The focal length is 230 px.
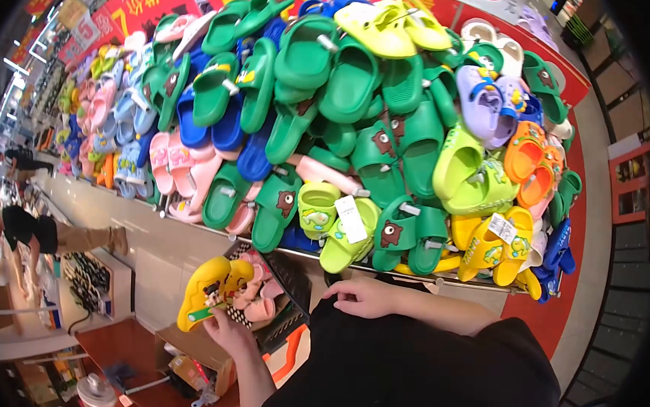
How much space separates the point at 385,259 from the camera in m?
0.50

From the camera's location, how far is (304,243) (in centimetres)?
63.8

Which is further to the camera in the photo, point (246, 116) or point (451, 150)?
point (246, 116)

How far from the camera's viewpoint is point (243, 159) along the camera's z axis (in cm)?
49.6

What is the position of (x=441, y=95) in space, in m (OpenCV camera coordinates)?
(0.219, -0.203, 0.359)

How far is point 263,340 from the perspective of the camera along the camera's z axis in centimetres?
95.7

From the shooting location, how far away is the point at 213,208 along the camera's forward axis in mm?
535

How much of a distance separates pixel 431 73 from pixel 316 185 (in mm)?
338

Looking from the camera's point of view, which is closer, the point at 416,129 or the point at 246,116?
the point at 416,129

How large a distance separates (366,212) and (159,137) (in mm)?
623

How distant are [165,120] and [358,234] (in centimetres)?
54.3

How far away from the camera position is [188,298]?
368 millimetres

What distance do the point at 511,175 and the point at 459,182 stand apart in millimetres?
130

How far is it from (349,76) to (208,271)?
45.1cm

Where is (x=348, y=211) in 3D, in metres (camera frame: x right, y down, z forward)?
(0.050, 0.016, 0.483)

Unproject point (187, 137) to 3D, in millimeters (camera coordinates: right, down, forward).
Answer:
(-320, -156, 455)

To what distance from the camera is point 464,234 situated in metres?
0.47

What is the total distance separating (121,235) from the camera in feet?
5.73

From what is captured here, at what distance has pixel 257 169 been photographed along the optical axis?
505 mm

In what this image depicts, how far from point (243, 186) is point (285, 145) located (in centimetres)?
18.6
